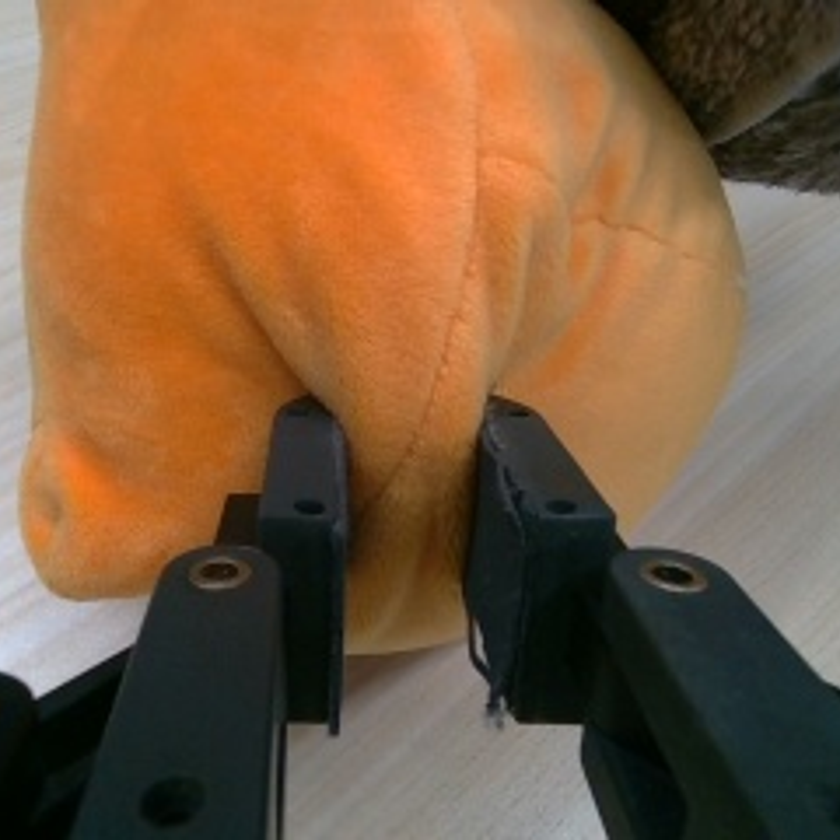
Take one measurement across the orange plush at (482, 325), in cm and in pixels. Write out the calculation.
Physical size ≈ 11.0 cm
Opposite edges: (29, 325), (736, 325)
Apparent size = 736 - 29 = 707 px
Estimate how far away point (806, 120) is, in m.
0.128
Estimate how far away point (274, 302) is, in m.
0.091
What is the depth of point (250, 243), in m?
0.089
